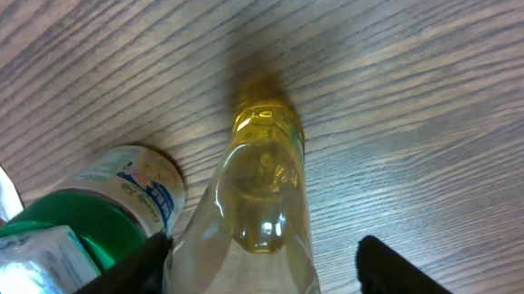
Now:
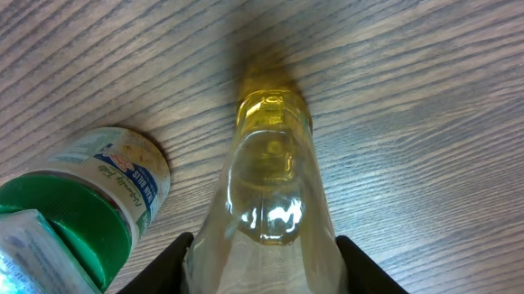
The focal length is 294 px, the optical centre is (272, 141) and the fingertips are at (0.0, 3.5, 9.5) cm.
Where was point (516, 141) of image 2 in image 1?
[520, 159]
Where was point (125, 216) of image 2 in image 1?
[145, 232]
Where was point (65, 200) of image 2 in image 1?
[92, 217]
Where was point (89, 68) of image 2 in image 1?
[112, 90]
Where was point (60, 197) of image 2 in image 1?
[87, 214]
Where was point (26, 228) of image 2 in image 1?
[59, 243]
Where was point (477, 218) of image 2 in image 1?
[485, 235]
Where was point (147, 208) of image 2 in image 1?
[165, 224]
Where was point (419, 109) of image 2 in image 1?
[425, 129]
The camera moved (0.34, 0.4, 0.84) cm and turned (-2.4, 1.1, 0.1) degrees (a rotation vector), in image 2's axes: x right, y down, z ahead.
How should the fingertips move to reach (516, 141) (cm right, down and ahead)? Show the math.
In image 1: (520, 159)
Lens distortion: small
With the camera's turn undone = (520, 159) rotated by (2.4, -1.1, -0.1) degrees = (510, 146)
Parallax in x = 510 − 516 = -6 px, too small to triangulate
Depth ≈ 18.2 cm
Right of the camera ≈ 15.3 cm
Down from the camera ≈ -0.1 cm
From the fingertips = (right, down, depth) − fingertips = (15.3, -0.1, 18.2) − (0.0, 3.5, 9.5) = (15.3, -3.6, 8.7) cm
Is that point where the fingertips would close? no
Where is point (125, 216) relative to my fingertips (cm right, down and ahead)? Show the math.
In image 1: (145, 232)
Lens distortion: small
With the camera's turn undone = (145, 232) rotated by (2.4, -1.1, -0.1) degrees = (140, 220)
Parallax in x = 140 − 125 = 15 px
Pixels from centre = 140 − 272 = -132 px
Depth = (focal length × move right − pixels from centre × move ahead) ÷ parallax = (294 × 0.34 − (-132) × 0.84) ÷ 15 = (99.96 − (-110.88)) ÷ 15 = 210.84 ÷ 15 = 14.1 cm
Right of the camera = (x − centre x) × depth ÷ focal length = (125 − 272) × 14.1 ÷ 294 = -7.0 cm
Down from the camera = (y − centre y) × depth ÷ focal length = (216 − 141) × 14.1 ÷ 294 = 3.6 cm
From the fingertips = (right, down, depth) − fingertips = (-7.0, 3.6, 14.1) − (0.0, 3.5, 9.5) = (-7.0, 0.1, 4.6) cm
Is that point where the fingertips would close? no
